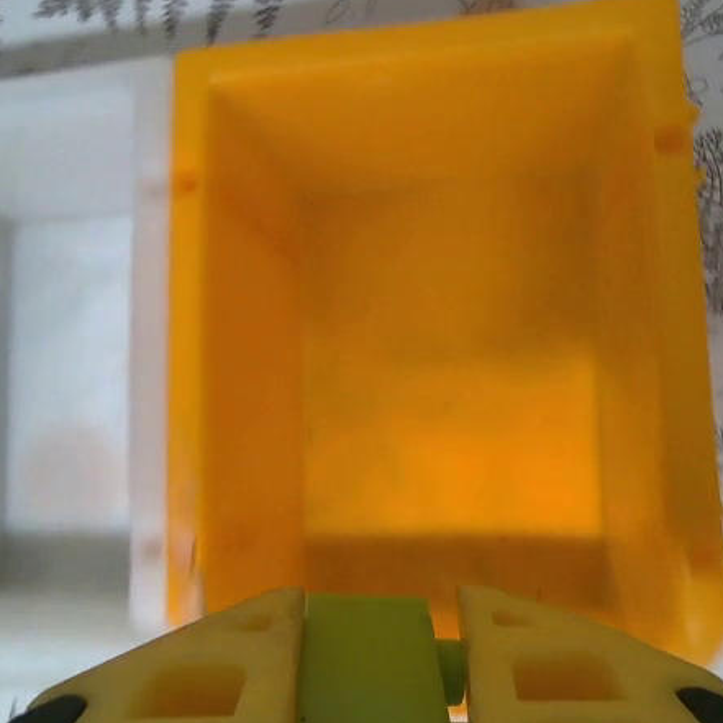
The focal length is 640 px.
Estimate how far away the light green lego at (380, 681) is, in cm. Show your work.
Physical size ≈ 1.5 cm
Edge pixels: (300, 681), (443, 681)
Size in pixels = 443 - 300 = 143 px
Distance from the camera = focal length * physical size / size in pixels = 640 * 1.5 / 143 = 6.7 cm
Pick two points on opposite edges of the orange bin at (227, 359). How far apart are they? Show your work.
Physical size ≈ 12.0 cm
Edge pixels: (169, 327), (705, 327)
Size in pixels = 705 - 169 = 536 px
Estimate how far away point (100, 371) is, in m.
0.24
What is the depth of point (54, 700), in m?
0.06
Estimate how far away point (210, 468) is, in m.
0.15
